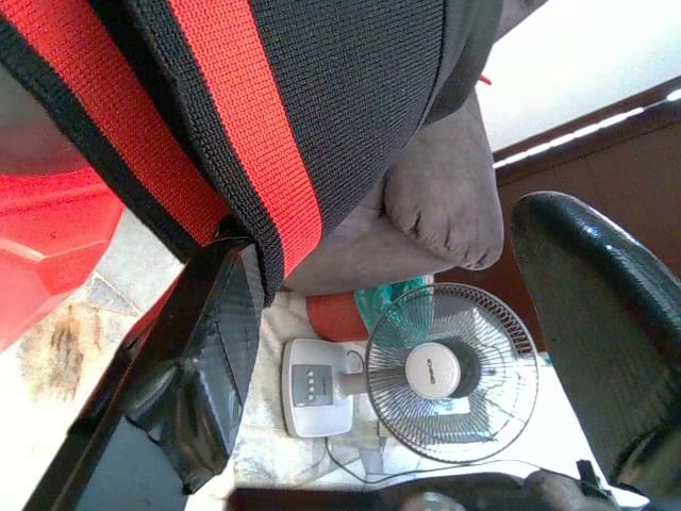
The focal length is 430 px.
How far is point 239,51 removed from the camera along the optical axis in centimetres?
7.4

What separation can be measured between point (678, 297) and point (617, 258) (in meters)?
0.010

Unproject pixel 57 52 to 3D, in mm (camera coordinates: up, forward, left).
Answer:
(35, 77, 51)

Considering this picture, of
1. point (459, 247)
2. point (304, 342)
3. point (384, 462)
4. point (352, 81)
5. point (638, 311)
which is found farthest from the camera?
point (384, 462)

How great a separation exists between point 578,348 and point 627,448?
0.017m

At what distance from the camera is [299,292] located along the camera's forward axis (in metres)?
1.036

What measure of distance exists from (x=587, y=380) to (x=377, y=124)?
0.073m

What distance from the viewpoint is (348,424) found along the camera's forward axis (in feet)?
3.603

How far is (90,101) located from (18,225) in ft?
0.774

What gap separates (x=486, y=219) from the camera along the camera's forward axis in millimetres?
805

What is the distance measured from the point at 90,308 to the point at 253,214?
2.407 ft

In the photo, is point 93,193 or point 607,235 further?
point 93,193

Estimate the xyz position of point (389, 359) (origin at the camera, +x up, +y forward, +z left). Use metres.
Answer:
(-0.231, 0.909, -0.104)

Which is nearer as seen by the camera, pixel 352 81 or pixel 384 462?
pixel 352 81

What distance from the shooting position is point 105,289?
72.5 cm

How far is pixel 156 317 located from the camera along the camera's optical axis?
6.4 centimetres

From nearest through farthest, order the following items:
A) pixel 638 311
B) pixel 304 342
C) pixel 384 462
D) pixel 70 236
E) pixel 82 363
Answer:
1. pixel 638 311
2. pixel 70 236
3. pixel 82 363
4. pixel 304 342
5. pixel 384 462

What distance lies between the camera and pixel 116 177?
97mm

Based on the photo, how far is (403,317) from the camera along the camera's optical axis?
947 mm

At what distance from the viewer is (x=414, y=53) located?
0.124 m

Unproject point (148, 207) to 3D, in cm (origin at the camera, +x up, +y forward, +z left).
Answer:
(1.0, 10.3, 4.6)

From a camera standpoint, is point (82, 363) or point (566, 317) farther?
point (82, 363)
